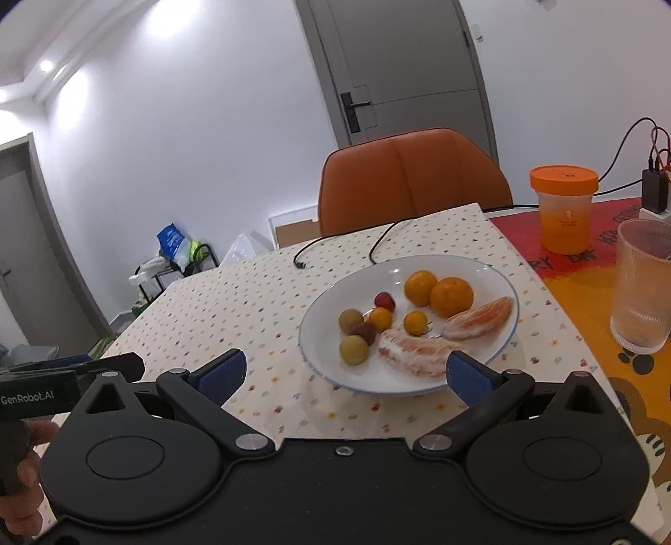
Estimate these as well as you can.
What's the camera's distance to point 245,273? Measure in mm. 578 millimetres.
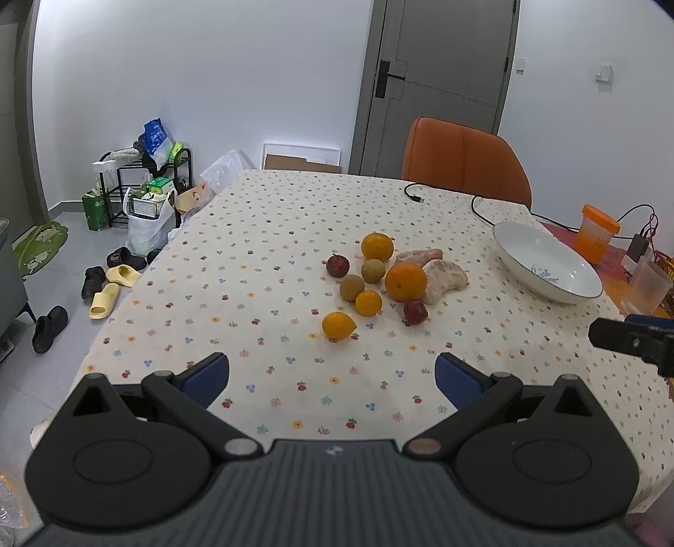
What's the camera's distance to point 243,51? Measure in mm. 1381 millimetres.
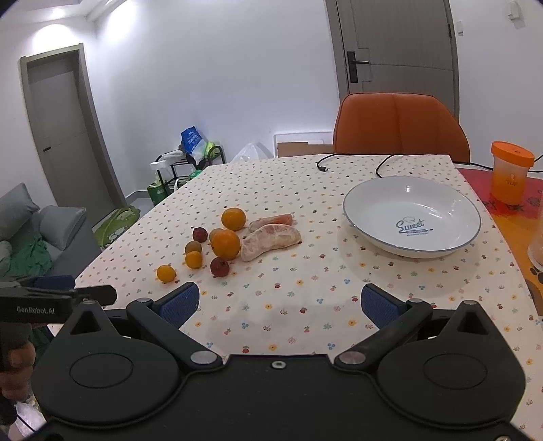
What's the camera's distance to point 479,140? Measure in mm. 1112 millimetres.
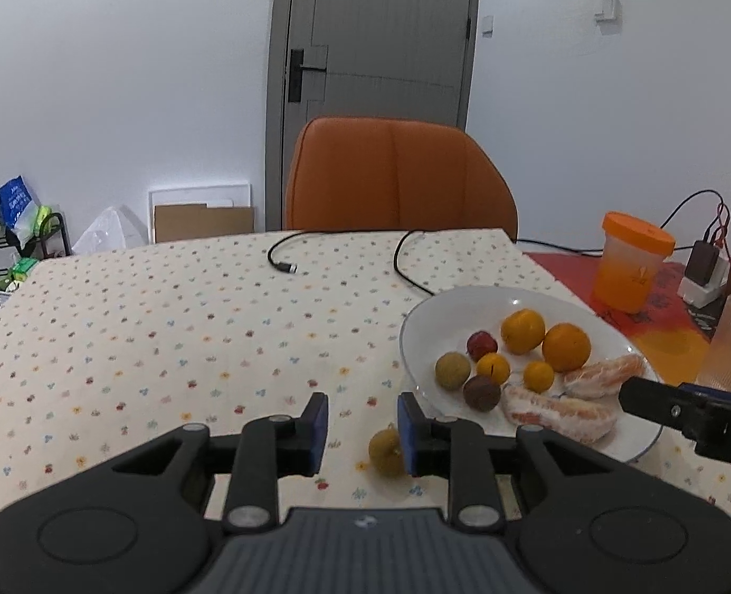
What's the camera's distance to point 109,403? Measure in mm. 231 millimetres.
